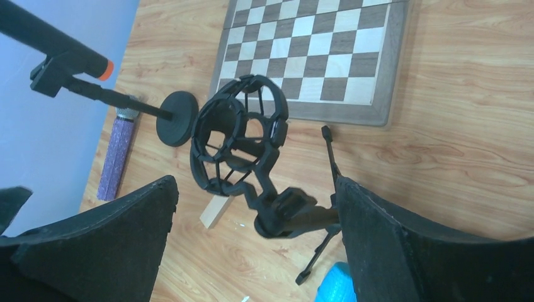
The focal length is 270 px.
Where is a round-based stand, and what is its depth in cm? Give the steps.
Location: (173, 129)
Opposite edges: (167, 145), (185, 91)
Size in pixels = sqrt((185 - 167)^2 + (145 - 91)^2) = 57 px
Physical size ≈ 10.8 cm
Depth = focal length * physical size / size in pixels = 270 * 10.8 / 57 = 51.2 cm
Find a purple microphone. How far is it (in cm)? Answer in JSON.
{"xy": [114, 147], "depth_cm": 58.6}
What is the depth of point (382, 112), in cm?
29.3
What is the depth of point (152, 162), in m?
0.557
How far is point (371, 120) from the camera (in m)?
0.298
